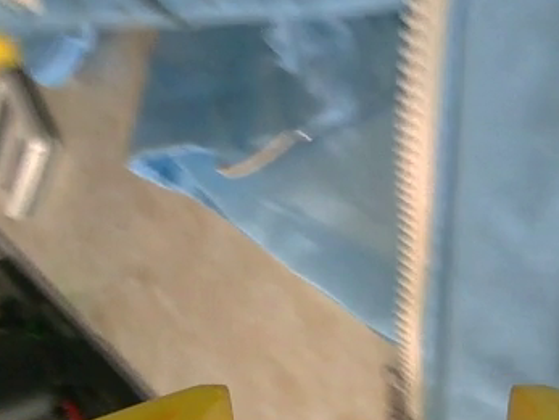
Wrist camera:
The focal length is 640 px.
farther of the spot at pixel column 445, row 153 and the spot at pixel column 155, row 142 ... The spot at pixel column 155, row 142.
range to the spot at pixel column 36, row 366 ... 396 mm.
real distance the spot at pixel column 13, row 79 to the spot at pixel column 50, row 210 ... 80 mm.
